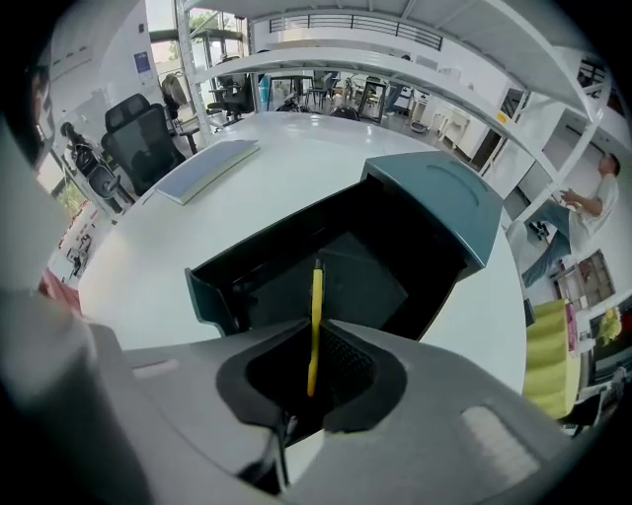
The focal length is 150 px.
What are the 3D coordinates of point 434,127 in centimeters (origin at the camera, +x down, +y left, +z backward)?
(-303.1, -298.5, -255.3)

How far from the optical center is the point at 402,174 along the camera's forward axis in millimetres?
134

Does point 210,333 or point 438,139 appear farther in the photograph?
point 438,139

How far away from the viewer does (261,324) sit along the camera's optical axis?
12.3 centimetres

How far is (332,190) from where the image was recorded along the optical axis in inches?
8.72

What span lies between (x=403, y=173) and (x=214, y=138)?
40.02 inches

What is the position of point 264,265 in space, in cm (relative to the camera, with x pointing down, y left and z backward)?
(1.9, 5.4, -14.8)

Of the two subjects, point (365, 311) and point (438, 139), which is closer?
point (365, 311)

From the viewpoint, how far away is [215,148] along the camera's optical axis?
29.6 cm

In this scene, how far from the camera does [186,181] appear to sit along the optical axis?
21.5 centimetres

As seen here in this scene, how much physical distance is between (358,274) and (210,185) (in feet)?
0.918

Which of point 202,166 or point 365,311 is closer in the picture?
point 365,311

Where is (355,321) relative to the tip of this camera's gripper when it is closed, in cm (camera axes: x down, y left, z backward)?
(1.6, -4.4, -2.2)

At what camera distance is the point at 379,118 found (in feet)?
6.946

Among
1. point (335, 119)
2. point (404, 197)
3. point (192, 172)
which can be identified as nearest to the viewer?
point (404, 197)

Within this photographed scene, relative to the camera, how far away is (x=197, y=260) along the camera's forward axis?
15.0 cm

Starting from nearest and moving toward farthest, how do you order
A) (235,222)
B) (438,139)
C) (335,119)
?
(235,222), (335,119), (438,139)

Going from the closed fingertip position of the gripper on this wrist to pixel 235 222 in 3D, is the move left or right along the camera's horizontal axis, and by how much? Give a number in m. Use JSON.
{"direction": "left", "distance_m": 0.100}

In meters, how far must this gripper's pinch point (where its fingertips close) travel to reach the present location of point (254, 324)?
0.056

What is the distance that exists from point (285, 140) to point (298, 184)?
19.9 cm

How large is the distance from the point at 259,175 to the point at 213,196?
85 mm

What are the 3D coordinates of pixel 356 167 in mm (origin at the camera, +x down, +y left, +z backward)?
(-156, -78, -265)

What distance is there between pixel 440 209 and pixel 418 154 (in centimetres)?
12.4

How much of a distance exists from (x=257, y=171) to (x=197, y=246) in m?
0.167

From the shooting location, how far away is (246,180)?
0.231 metres

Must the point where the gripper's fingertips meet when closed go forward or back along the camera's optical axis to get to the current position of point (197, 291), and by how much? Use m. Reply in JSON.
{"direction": "back", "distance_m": 0.019}

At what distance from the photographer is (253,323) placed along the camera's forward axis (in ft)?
0.403
